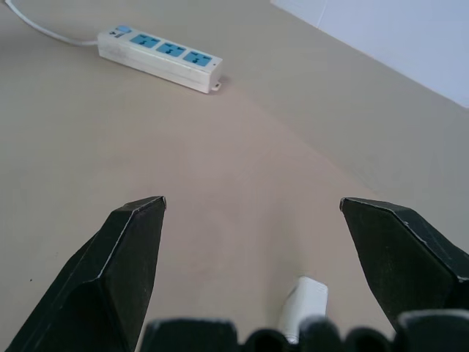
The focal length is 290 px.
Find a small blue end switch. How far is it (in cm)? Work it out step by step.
Pixel: (199, 59)
Edges: (187, 55), (208, 62)
Span in the image = sqrt((208 - 187)^2 + (62 - 55)^2) = 22 px
True span: about 3.1 cm
Depth = focal length * true span / span in the image = 290 * 3.1 / 22 = 40.9 cm
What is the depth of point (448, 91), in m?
0.536
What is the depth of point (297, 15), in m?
0.691
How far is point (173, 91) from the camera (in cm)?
39.4
